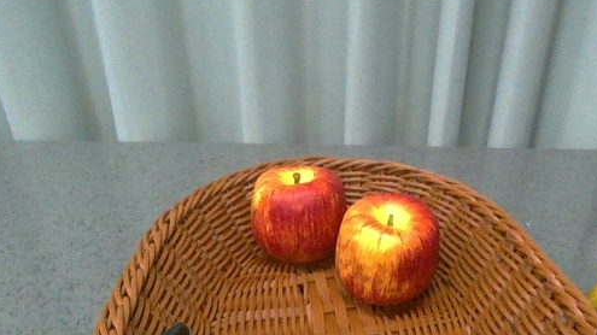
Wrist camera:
the apple @ x=386, y=257 depth (from camera):
285 millimetres
width of the apple @ x=386, y=257:
63 millimetres
